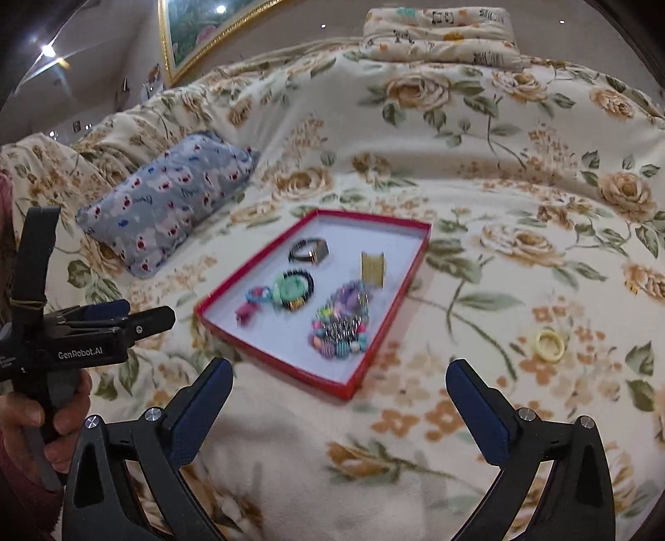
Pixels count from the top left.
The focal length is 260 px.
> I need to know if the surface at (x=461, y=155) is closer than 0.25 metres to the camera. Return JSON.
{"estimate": false}
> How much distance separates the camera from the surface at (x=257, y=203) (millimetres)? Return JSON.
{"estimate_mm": 685}
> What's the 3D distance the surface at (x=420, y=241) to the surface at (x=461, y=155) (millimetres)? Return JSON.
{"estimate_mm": 293}
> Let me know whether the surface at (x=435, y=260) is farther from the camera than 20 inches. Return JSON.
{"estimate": false}
